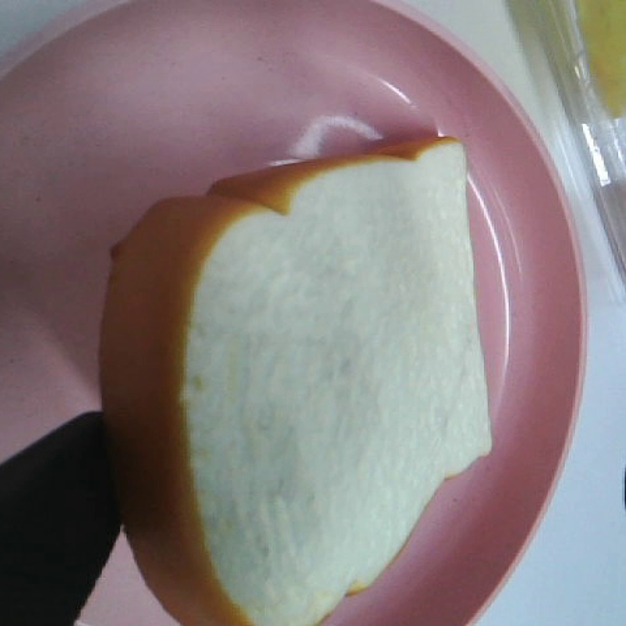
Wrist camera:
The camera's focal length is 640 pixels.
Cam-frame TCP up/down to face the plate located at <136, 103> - Up.
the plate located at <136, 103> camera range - 16.6 centimeters.
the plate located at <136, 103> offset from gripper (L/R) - Left: 6.0 centimeters.
